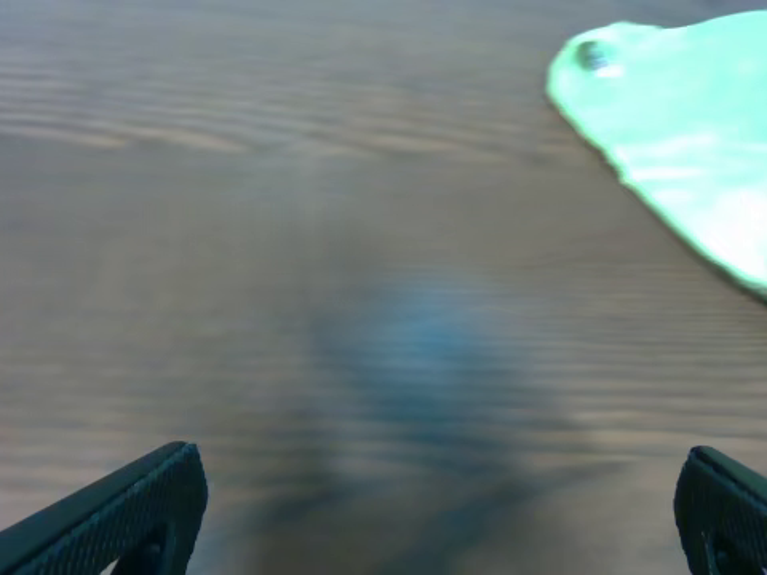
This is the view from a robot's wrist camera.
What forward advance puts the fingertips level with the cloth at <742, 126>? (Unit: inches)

12.0 in

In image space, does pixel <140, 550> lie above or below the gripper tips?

below

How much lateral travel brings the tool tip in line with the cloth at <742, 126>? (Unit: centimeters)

21.7 cm right

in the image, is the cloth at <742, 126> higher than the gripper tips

yes

